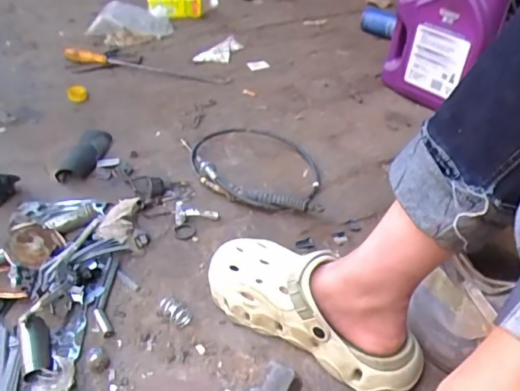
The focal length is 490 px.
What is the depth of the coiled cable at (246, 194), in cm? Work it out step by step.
Endpoints: (190, 159), (320, 177)
Real size: about 22.1 cm
Apparent size = sqrt((320 - 190)^2 + (177 - 159)^2) = 131 px
Depth = focal length * real size / apparent size = 490 * 22.1 / 131 = 82.7 cm
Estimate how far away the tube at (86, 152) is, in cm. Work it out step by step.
Endpoints: (102, 130), (63, 182)
Real size: about 10.8 cm
Apparent size = sqrt((102 - 63)^2 + (182 - 130)^2) = 65 px
Depth = focal length * real size / apparent size = 490 * 10.8 / 65 = 81.4 cm
